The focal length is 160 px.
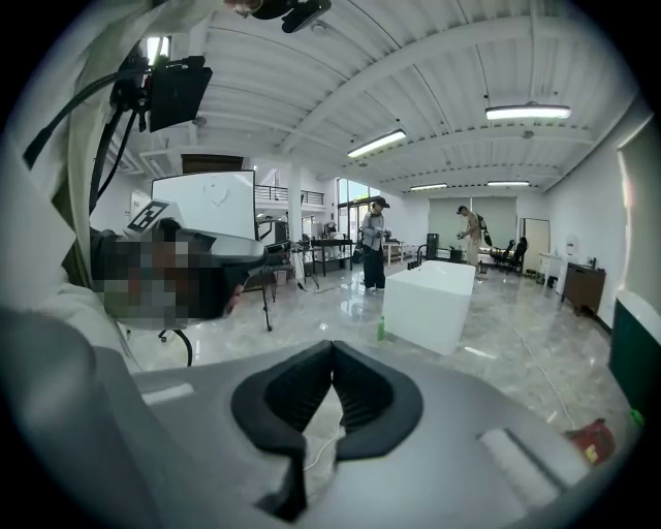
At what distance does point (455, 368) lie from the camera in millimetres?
829

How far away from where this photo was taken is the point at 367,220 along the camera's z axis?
2.31 metres
